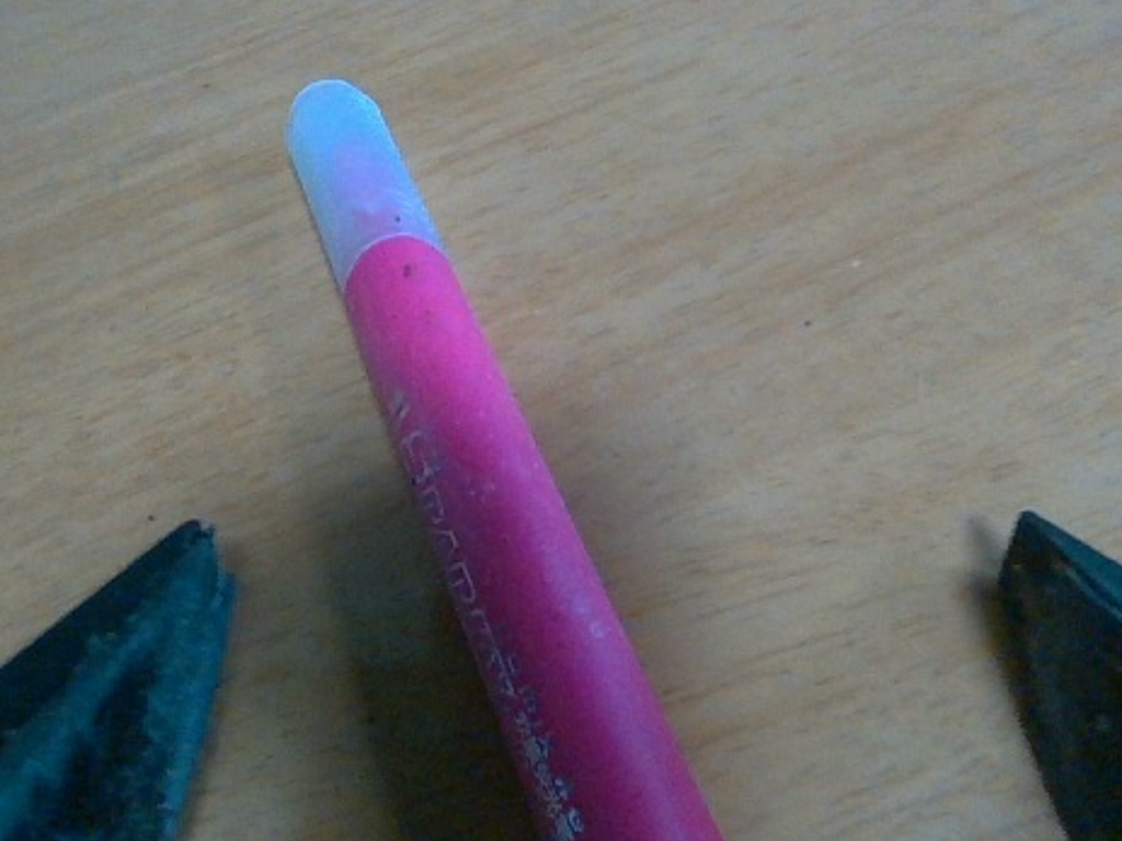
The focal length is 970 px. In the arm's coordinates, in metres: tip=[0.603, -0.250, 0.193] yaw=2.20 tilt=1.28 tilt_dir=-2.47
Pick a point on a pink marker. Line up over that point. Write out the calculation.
Pink marker: at (485, 529)
Going straight down, the gripper lands at: (590, 573)
Offset right in the picture ≈ -0.010 m
Offset up in the picture ≈ 0.003 m
Picture right, in the arm's axes = (cos(yaw), sin(yaw)) = (cos(2.20), sin(2.20)) = (-0.589, 0.808)
Picture up, in the arm's axes = (-sin(yaw), cos(yaw)) = (-0.808, -0.589)
Move = offset right · picture right + offset up · picture up = -0.010 · (-0.589, 0.808) + 0.003 · (-0.808, -0.589) = (0.003, -0.010) m
Goal = tip + move = (0.603, -0.250) + (0.003, -0.010) = (0.606, -0.260) m
Distance to move = √(0.003² + (-0.010)²) = 0.010 m
Lined up to begin with (within 0.02 m)? 0.010 < 0.02, so yes
